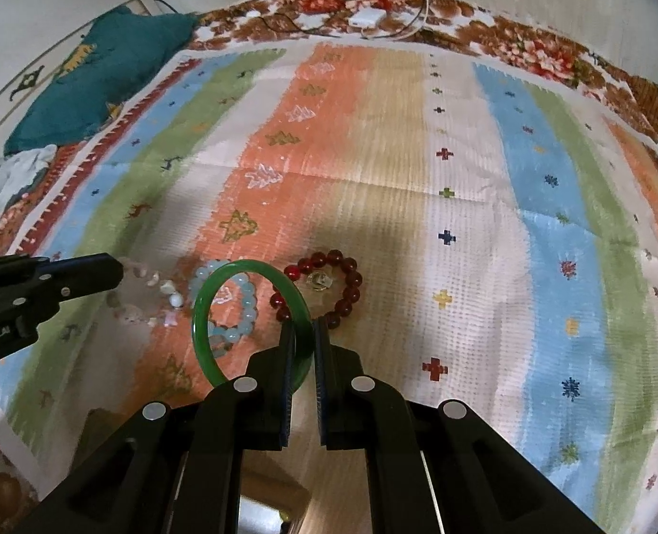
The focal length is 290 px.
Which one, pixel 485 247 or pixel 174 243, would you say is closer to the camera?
pixel 485 247

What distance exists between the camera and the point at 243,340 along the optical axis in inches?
8.36

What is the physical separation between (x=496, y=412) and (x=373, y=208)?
0.204 metres

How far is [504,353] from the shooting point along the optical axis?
19.0 centimetres

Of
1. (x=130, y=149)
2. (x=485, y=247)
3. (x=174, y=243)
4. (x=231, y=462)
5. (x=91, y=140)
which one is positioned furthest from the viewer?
(x=91, y=140)

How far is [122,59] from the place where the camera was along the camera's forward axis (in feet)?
1.489

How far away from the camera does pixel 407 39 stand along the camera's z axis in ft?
1.584

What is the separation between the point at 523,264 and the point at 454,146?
163 millimetres

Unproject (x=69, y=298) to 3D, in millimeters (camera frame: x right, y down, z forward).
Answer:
(-128, 17, 103)

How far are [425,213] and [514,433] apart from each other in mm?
204

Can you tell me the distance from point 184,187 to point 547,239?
0.398m

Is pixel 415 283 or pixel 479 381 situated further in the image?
pixel 415 283

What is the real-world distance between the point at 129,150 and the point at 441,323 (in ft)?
1.600

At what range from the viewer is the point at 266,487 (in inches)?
6.11

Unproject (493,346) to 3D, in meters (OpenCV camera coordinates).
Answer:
(0.126, 0.061, 0.194)

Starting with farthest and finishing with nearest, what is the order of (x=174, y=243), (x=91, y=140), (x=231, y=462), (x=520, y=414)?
(x=91, y=140) → (x=174, y=243) → (x=520, y=414) → (x=231, y=462)

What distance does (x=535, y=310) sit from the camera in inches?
8.03

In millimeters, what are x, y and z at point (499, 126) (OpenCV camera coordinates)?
(243, -193, 326)

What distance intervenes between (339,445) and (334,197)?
0.783 ft

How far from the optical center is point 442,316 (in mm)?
212

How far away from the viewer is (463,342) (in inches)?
7.88

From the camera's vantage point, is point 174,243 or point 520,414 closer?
point 520,414

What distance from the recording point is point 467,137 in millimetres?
313
